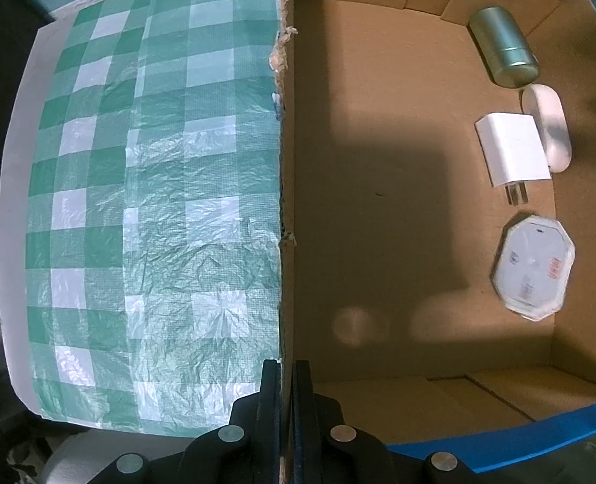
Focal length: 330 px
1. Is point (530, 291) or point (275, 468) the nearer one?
point (275, 468)
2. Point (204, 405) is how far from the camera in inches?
7.6 inches
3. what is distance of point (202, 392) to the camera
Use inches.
7.7 inches
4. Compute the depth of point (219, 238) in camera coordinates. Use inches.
8.0 inches
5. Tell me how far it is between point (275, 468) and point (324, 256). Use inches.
5.7 inches
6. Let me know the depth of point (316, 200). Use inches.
8.0 inches
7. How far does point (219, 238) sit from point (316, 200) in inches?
2.6 inches
